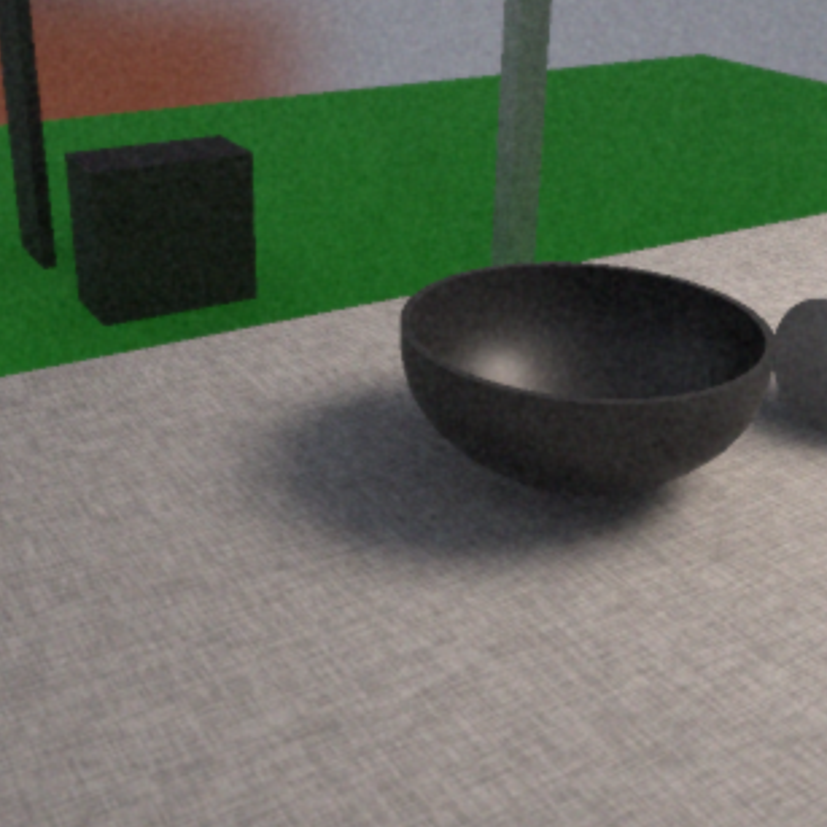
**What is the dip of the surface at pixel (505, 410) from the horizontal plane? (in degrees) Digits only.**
86

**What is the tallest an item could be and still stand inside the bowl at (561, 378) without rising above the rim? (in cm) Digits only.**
5.4

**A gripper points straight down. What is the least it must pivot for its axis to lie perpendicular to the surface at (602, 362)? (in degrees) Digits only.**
46

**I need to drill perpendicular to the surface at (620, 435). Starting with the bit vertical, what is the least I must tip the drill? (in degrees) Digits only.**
83

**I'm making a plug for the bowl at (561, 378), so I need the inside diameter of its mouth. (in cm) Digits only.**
12.5

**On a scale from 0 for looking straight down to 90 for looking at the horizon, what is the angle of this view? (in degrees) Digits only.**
64

